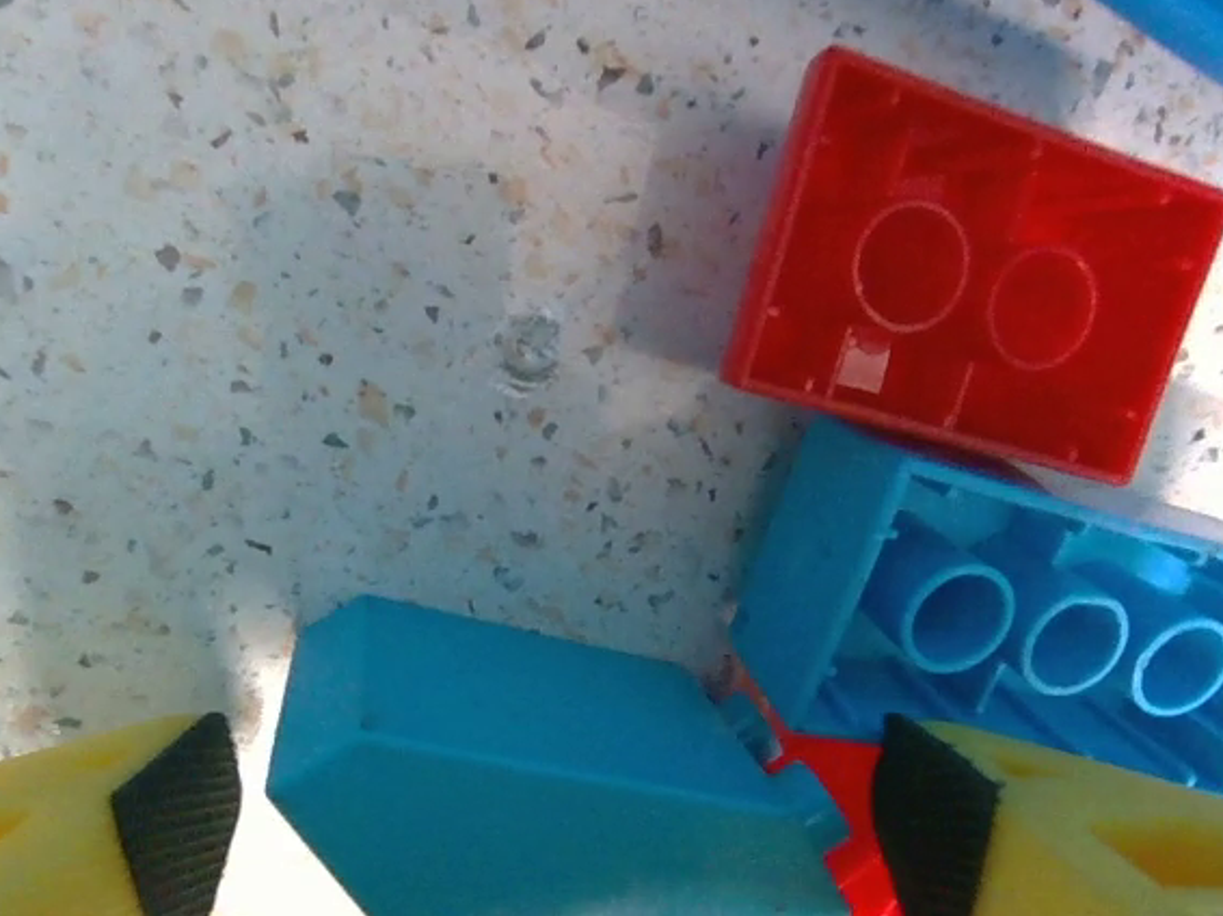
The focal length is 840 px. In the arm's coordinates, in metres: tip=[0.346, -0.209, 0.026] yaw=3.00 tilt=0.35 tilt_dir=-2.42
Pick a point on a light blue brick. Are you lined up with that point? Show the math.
Light blue brick: at (500, 768)
Going straight down, the gripper lands at: (553, 761)
Gap right in the picture ≈ -0.007 m
Gap up in the picture ≈ 0.009 m
Picture right, in the arm's axes = (cos(yaw), sin(yaw)) = (cos(3.00), sin(3.00)) = (-0.990, 0.141)
Picture up, in the arm's axes = (-sin(yaw), cos(yaw)) = (-0.141, -0.990)
Move = gap right × picture right + gap up × picture up = -0.007 × (-0.990, 0.141) + 0.009 × (-0.141, -0.990) = (0.006, -0.010) m
Target = tip + move = (0.346, -0.209) + (0.006, -0.010) = (0.352, -0.219) m
Distance to move = √(0.006² + (-0.010)²) = 0.012 m
Lined up (within 0.02 m)? 0.012 < 0.02, so yes
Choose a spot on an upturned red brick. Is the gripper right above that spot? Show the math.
Upturned red brick: at (975, 260)
Going straight down, the gripper lands at: (553, 761)
Gap right in the picture ≈ 0.044 m
Gap up in the picture ≈ 0.054 m
Picture right, in the arm's axes = (cos(yaw), sin(yaw)) = (cos(3.00), sin(3.00)) = (-0.990, 0.141)
Picture up, in the arm's axes = (-sin(yaw), cos(yaw)) = (-0.141, -0.990)
Move = gap right × picture right + gap up × picture up = 0.044 × (-0.990, 0.141) + 0.054 × (-0.141, -0.990) = (-0.051, -0.047) m
Target = tip + move = (0.346, -0.209) + (-0.051, -0.047) = (0.295, -0.256) m
Distance to move = √((-0.051)² + (-0.047)²) = 0.069 m
Lined up (within 0.02 m)? 0.069 ≥ 0.02, so no
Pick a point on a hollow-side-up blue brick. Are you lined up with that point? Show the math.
Hollow-side-up blue brick: at (1029, 627)
Going straight down, the gripper lands at: (553, 761)
Gap right in the picture ≈ 0.052 m
Gap up in the picture ≈ 0.015 m
Picture right, in the arm's axes = (cos(yaw), sin(yaw)) = (cos(3.00), sin(3.00)) = (-0.990, 0.141)
Picture up, in the arm's axes = (-sin(yaw), cos(yaw)) = (-0.141, -0.990)
Move = gap right × picture right + gap up × picture up = 0.052 × (-0.990, 0.141) + 0.015 × (-0.141, -0.990) = (-0.054, -0.008) m
Target = tip + move = (0.346, -0.209) + (-0.054, -0.008) = (0.292, -0.217) m
Distance to move = √((-0.054)² + (-0.008)²) = 0.055 m
Lined up (within 0.02 m)? 0.055 ≥ 0.02, so no
